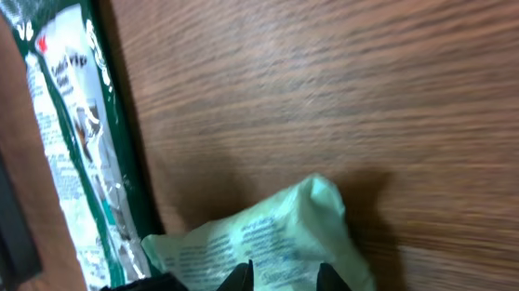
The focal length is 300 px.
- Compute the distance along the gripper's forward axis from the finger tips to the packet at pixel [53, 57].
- 117 millimetres
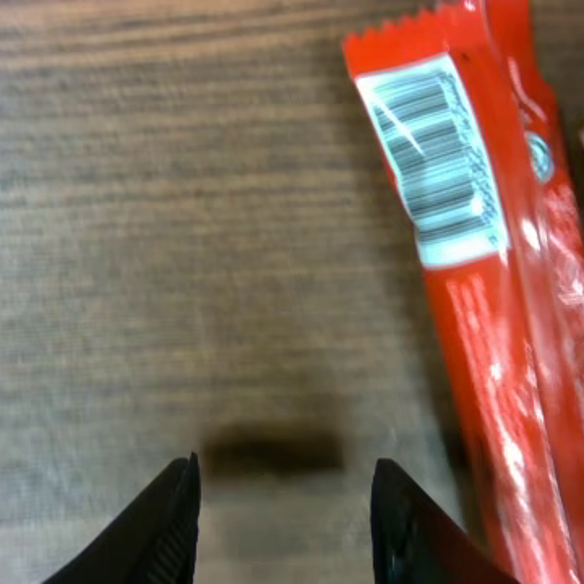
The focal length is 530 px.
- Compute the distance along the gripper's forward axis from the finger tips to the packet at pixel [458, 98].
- 15 millimetres
